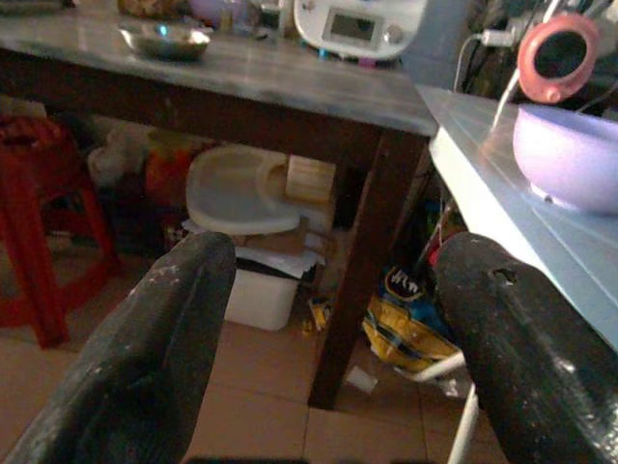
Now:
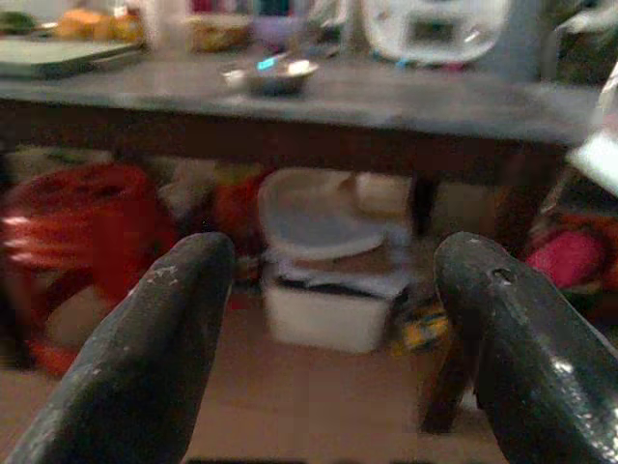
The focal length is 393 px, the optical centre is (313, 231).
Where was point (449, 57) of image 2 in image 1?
[363, 53]
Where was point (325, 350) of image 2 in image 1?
[237, 325]
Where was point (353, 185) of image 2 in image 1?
[286, 170]
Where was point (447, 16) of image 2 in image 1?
[367, 15]
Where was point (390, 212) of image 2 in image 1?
[314, 198]
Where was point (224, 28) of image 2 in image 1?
out of view
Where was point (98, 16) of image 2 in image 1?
out of view
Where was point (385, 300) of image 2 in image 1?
[293, 280]
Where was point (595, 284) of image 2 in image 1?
hidden
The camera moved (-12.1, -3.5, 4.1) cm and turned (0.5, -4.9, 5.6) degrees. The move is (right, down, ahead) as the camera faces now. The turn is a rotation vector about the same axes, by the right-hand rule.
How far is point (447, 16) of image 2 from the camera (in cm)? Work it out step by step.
Same point in image 1: (367, 15)
Lens distortion: small
Without the rotation = (367, 15) rotated by (-0.5, 4.9, -5.6) degrees = (380, 11)
Disparity in x = 380 − 447 = -67 px
Pixels from centre = 380 − 313 = 67 px
Depth = (focal length × move right − pixels from centre × move ahead) / disparity = (393 × (-12.1) − 67 × 4.1) / (-67) = (-4755.3 − 274.7) / (-67) = -5030 / (-67) = 75.1 cm
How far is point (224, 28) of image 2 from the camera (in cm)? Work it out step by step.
Same point in image 1: out of view, so can't triangulate
Depth by eye ≈ 84.0 cm
